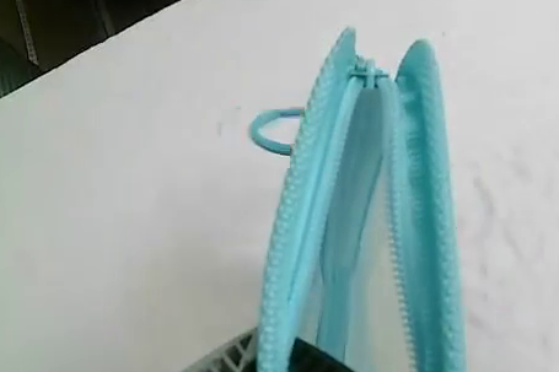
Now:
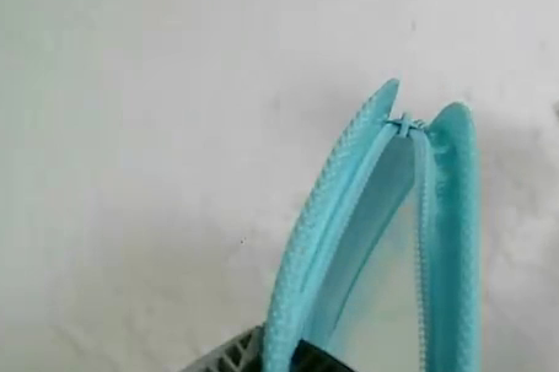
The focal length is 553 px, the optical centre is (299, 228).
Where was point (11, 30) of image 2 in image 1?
[72, 120]
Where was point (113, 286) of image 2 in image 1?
[209, 344]
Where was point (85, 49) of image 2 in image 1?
[140, 125]
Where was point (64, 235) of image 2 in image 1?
[156, 303]
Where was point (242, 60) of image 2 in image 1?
[283, 105]
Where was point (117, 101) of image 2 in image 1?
[177, 168]
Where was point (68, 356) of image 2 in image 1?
out of view
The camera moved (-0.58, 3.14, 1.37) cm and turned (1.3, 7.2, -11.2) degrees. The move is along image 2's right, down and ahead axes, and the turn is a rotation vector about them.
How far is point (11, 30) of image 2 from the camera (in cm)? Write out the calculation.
Match in image 1: (72, 120)
Lens distortion: small
Without the rotation = (72, 120) rotated by (-1.3, -7.2, 11.2) degrees = (14, 76)
Disparity in y = 76 − 30 = 46 px
Pixels from centre = 76 − 228 = -152 px
Depth = (focal length × move down − pixels from centre × move ahead) / disparity = (553 × 3.14 − (-152) × 1.37) / 46 = (1736.42 − (-208.24)) / 46 = 1944.66 / 46 = 42.3 cm
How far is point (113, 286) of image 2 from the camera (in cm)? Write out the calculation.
Match in image 1: (209, 344)
Lens distortion: small
Without the rotation = (209, 344) rotated by (-1.3, -7.2, 11.2) degrees = (112, 334)
Disparity in y = 334 − 286 = 48 px
Pixels from centre = 334 − 228 = 106 px
Depth = (focal length × move down − pixels from centre × move ahead) / disparity = (553 × 3.14 − 106 × 1.37) / 48 = (1736.42 − 145.22) / 48 = 1591.2 / 48 = 33.1 cm
